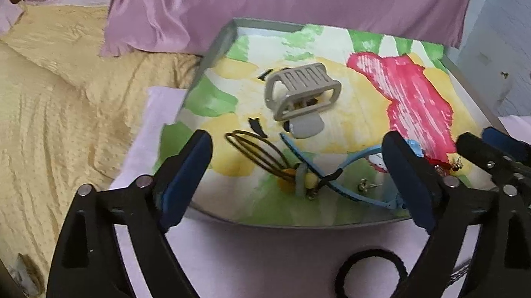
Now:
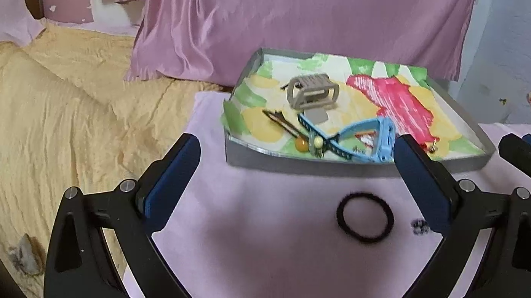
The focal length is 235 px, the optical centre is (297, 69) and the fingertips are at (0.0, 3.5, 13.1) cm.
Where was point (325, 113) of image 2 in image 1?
[319, 120]
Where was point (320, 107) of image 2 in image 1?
[313, 112]
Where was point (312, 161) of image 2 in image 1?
[299, 229]
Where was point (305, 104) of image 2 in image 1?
[291, 111]
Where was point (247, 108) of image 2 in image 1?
[207, 121]
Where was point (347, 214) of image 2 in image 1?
[348, 285]
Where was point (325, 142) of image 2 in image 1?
[321, 180]
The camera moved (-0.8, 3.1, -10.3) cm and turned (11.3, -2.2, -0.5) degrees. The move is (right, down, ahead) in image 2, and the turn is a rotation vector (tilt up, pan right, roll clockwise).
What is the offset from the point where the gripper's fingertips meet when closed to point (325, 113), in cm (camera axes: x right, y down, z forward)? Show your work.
Same point in image 1: (319, 120)
Lens distortion: small
Without the rotation = (319, 120) rotated by (-11.3, 2.2, 0.5) degrees = (329, 172)
Disparity in y = 172 − 113 = 59 px
Pixels from centre = 172 − 69 = 103 px
Depth = (focal length × move down − pixels from centre × move ahead) ÷ disparity = (235 × 3.1 − 103 × (-10.3)) ÷ 59 = (728.5 − (-1060.9)) ÷ 59 = 1789.4 ÷ 59 = 30.3 cm
Right of the camera ≈ 3.7 cm
Down from the camera ≈ 5.9 cm
Offset = (right, down, depth) − fingertips = (3.7, 5.9, 30.3) − (0.0, 3.5, 13.1) = (3.7, 2.4, 17.2) cm
Would the fingertips close on that exact spot? no
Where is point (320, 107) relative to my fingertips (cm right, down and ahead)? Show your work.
Same point in image 1: (313, 112)
Lens distortion: small
Without the rotation = (313, 112) rotated by (-11.3, 2.2, 0.5) degrees = (323, 163)
Disparity in y = 163 − 107 = 56 px
Pixels from centre = 163 − 69 = 94 px
Depth = (focal length × move down − pixels from centre × move ahead) ÷ disparity = (235 × 3.1 − 94 × (-10.3)) ÷ 56 = (728.5 − (-968.2)) ÷ 56 = 1696.7 ÷ 56 = 30.3 cm
Right of the camera ≈ 3.0 cm
Down from the camera ≈ 5.1 cm
Offset = (right, down, depth) − fingertips = (3.0, 5.1, 30.3) − (0.0, 3.5, 13.1) = (3.0, 1.6, 17.2) cm
Would the fingertips close on that exact spot? no
